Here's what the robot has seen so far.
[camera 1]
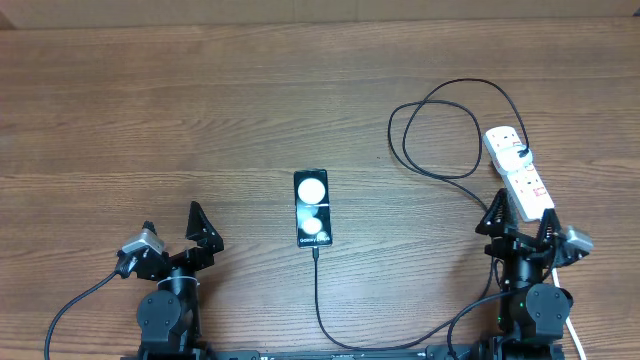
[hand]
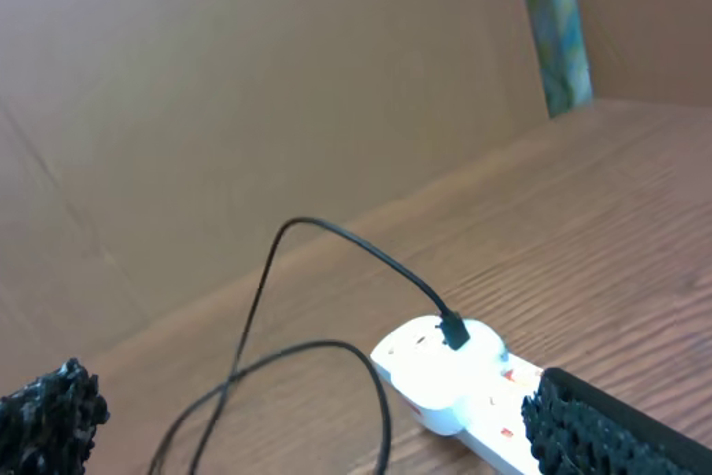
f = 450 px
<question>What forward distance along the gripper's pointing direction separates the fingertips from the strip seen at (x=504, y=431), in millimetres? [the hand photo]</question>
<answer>106</answer>
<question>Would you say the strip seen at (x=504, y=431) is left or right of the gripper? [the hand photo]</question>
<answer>right</answer>
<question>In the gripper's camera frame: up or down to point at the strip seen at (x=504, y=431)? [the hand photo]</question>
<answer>down</answer>
